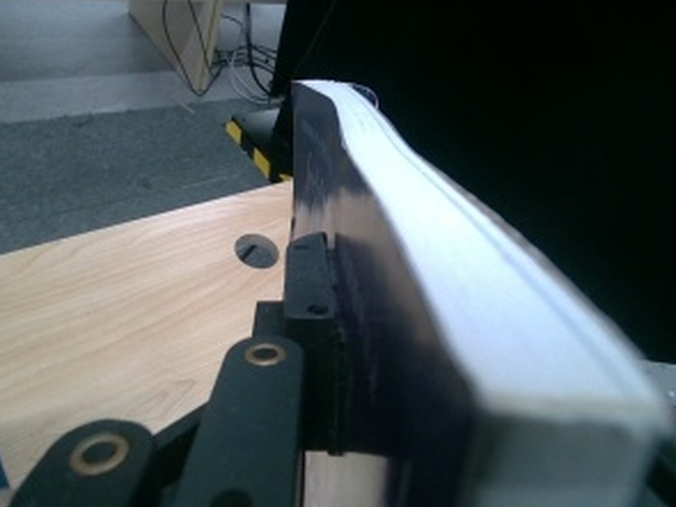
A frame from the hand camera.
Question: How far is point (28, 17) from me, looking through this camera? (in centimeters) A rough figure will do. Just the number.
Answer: 169

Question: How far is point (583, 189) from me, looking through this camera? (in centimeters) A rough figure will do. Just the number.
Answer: 114

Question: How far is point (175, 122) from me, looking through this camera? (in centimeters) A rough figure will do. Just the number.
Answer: 160

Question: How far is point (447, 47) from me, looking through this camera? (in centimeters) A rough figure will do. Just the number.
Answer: 146

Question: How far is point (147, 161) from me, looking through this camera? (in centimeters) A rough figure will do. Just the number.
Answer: 143

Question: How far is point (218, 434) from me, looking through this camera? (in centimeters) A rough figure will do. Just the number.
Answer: 6

